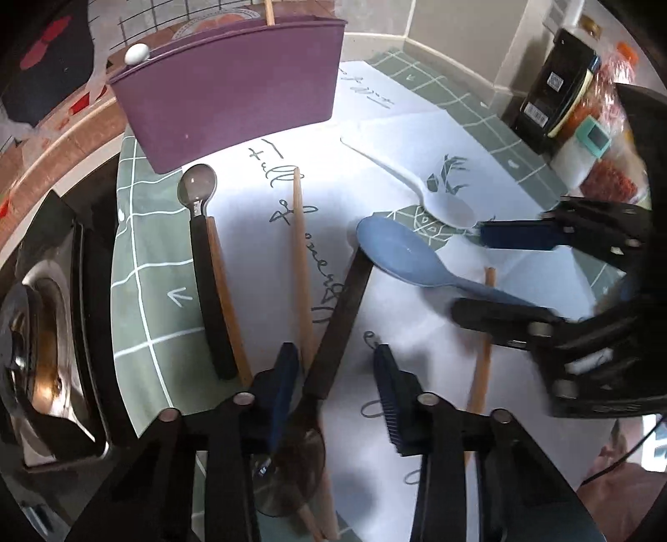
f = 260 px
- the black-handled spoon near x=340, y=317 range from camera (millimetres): 136
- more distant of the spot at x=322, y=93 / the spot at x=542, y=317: spot at x=322, y=93
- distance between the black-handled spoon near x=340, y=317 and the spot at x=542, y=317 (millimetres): 100
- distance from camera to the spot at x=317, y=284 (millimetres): 149
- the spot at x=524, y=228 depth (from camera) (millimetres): 120
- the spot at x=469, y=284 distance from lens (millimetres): 147
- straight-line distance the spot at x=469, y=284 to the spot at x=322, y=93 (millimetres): 198
